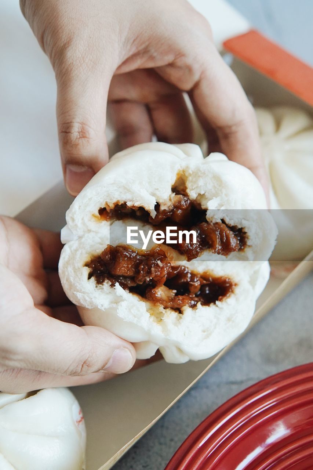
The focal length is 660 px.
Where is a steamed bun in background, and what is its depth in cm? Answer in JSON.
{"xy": [289, 176], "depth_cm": 36.9}
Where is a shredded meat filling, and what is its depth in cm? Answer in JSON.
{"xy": [157, 277], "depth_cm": 27.1}
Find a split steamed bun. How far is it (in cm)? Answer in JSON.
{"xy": [147, 191], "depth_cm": 27.0}
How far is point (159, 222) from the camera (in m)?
0.28
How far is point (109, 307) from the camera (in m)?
0.27
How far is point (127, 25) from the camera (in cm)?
29.8
